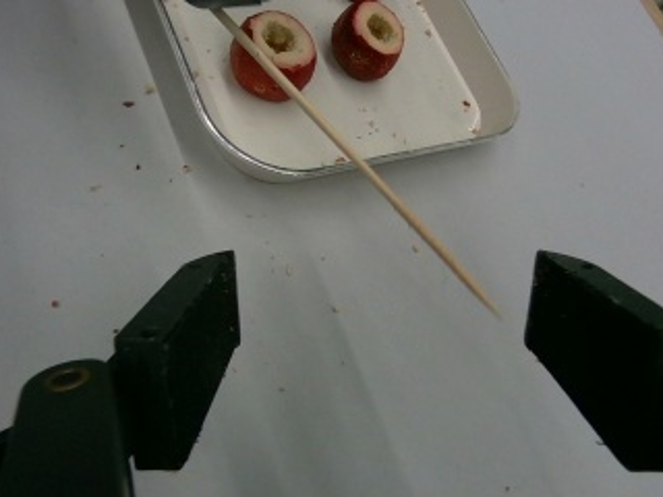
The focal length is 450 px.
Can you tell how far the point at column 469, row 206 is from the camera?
That's 19.9 centimetres.

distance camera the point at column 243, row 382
Close to 13.5 centimetres.

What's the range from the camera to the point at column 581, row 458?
17.2 centimetres from the camera.

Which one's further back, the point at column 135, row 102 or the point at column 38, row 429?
That would be the point at column 135, row 102.

